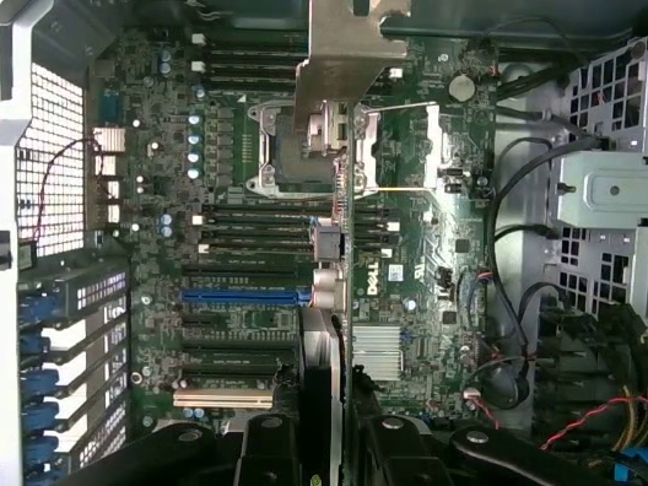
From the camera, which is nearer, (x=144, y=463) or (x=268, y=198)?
(x=144, y=463)

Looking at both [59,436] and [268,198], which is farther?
[268,198]

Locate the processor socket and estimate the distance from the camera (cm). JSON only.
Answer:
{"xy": [287, 168], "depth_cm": 37.5}

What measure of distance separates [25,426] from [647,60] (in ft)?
1.376

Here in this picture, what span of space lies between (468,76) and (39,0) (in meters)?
0.294

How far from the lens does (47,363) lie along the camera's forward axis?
0.269 meters

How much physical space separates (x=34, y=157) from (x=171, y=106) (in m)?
0.126

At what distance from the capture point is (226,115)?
36.8 cm

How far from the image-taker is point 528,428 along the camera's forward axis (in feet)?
1.288

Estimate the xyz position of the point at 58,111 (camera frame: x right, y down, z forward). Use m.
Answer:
(-0.165, -0.082, 0.290)

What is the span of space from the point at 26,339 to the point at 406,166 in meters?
0.284

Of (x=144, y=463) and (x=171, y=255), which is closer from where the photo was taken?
(x=144, y=463)

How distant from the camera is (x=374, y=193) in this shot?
0.382 meters

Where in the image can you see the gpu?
(329, 276)

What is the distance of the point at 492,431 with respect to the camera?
0.105 m

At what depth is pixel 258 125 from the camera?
0.372 m

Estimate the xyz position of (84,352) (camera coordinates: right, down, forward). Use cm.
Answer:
(-15.2, 7.0, 29.9)

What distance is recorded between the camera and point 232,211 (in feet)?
1.230

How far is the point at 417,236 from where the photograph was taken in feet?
1.275
